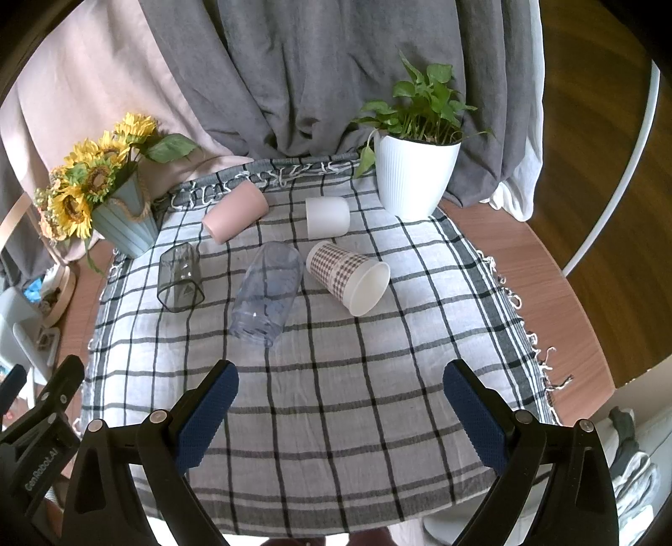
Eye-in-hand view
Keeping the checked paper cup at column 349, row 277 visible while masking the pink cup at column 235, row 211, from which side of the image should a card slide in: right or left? left
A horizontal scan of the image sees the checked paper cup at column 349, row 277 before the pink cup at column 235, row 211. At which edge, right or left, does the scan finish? left
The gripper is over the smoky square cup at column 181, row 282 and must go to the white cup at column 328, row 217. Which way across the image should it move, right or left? right
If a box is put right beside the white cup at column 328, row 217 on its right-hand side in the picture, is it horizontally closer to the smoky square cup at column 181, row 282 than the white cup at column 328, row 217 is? no
